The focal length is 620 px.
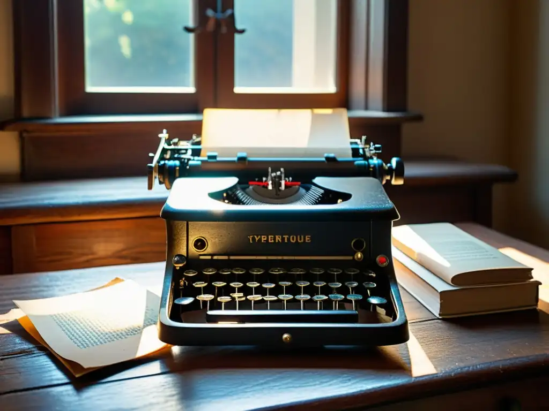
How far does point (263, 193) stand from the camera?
1.15 m

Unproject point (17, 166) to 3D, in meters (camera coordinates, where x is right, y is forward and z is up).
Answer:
(-0.67, 1.62, 0.10)

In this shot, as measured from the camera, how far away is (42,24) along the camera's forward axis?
158 cm

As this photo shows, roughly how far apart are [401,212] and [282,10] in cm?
75

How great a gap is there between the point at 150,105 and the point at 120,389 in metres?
1.21

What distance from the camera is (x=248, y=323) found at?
830 mm

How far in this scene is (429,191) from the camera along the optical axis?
165 cm

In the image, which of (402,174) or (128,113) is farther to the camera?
(128,113)

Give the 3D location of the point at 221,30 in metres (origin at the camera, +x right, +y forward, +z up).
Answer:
(-0.15, 1.78, 0.50)

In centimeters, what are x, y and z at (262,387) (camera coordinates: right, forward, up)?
(-1, 74, -22)

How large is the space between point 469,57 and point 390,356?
1.43 meters

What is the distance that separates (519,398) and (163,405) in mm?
465

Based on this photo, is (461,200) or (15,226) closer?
(15,226)

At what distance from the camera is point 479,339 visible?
875 mm

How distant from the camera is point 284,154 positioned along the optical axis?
122 cm

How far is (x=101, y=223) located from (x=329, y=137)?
1.73 feet

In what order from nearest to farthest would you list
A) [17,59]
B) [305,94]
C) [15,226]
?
[15,226]
[17,59]
[305,94]

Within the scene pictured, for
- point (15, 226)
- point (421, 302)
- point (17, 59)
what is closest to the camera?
point (421, 302)

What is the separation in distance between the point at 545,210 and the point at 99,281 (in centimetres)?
136

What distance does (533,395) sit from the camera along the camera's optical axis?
2.71 feet

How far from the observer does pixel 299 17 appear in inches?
76.5

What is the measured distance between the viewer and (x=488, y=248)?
3.63 feet
